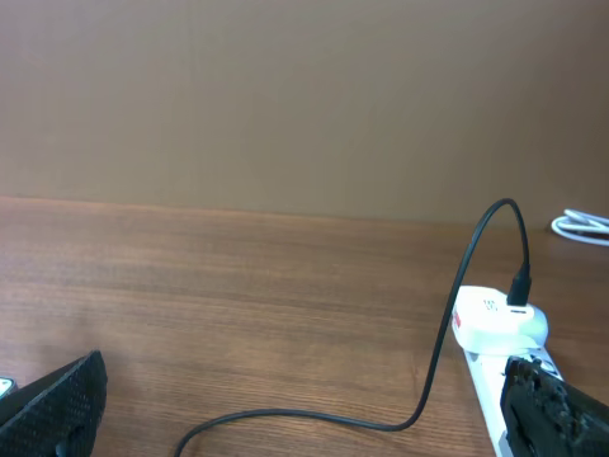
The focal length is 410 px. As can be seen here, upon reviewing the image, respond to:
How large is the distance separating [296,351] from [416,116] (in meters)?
0.372

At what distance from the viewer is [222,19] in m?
0.541

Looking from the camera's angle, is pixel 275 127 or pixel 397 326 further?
pixel 275 127

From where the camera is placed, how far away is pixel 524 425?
0.282ft

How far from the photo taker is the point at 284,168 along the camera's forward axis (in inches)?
24.49

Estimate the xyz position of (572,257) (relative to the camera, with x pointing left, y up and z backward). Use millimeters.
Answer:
(-365, -39, -555)

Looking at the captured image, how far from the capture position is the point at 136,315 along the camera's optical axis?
0.412 m

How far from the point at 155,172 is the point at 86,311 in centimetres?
28.8

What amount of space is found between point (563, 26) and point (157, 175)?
1.956 ft

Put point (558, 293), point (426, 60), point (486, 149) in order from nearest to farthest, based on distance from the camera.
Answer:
point (558, 293) → point (426, 60) → point (486, 149)

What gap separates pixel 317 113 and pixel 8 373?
1.501 feet

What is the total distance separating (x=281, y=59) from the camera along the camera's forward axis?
555 mm

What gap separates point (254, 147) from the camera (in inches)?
24.15

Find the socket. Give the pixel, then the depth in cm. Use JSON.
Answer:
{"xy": [494, 325], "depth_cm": 33.1}

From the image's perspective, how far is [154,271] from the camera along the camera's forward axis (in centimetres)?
48.9

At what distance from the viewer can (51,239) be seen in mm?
551

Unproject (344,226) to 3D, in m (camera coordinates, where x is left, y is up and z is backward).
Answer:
(-0.060, 0.003, -0.616)

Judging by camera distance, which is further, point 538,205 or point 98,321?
point 538,205
